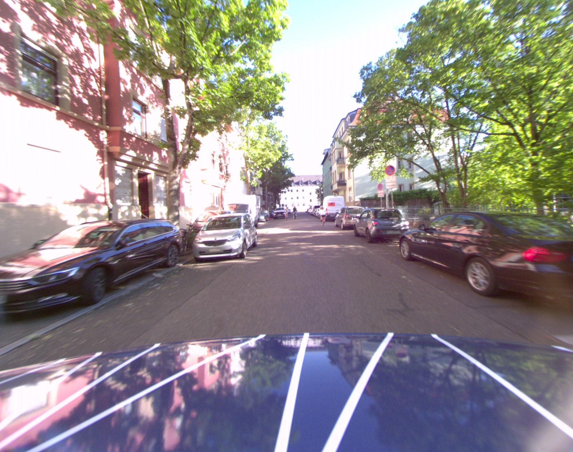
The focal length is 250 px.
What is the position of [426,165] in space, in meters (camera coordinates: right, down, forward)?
(17.75, -7.63, 29.38)

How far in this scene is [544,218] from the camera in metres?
7.83

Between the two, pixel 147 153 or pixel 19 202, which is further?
pixel 147 153

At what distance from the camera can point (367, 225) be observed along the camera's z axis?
32.2 ft

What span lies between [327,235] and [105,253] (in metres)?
11.0

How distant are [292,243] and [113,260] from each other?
7.45m

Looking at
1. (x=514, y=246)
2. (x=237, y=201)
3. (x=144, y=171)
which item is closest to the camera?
(x=514, y=246)

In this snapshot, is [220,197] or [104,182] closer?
[104,182]

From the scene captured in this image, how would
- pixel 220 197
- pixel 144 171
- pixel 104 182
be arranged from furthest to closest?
pixel 220 197 > pixel 144 171 > pixel 104 182

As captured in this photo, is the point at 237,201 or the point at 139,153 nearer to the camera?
the point at 139,153

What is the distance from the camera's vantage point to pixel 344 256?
8216mm

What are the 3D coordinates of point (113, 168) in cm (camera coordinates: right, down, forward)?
(-729, -247, 1117)

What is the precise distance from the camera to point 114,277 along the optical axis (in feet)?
18.1

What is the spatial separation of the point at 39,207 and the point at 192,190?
10.6m

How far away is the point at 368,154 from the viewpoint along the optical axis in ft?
47.9

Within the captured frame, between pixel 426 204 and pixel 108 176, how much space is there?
28.1 m

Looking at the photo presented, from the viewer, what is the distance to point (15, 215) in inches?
292

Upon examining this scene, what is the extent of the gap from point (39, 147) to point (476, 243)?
11.9 meters

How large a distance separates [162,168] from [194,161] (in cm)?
439

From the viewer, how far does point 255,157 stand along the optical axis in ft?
82.9

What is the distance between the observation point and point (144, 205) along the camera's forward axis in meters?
13.8

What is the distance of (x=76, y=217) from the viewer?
9.23 metres

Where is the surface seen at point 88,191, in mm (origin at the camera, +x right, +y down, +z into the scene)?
(-7224, -1319, 9761)
